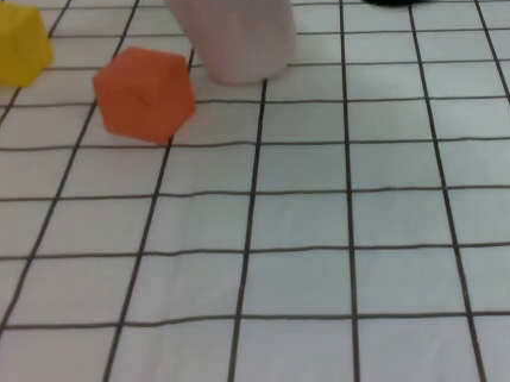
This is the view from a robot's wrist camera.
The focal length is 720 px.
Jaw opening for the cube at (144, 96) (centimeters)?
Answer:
That'd be about 4.5 cm.
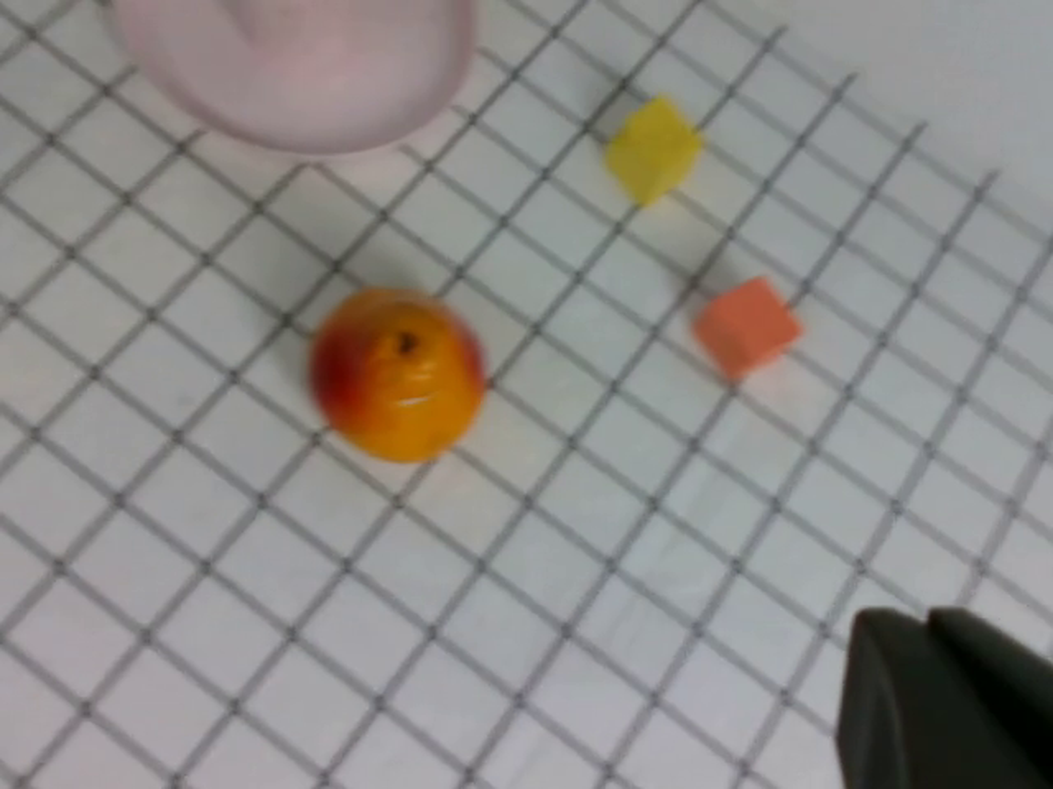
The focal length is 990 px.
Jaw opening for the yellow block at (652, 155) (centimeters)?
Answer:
That'd be about 4.2 cm.
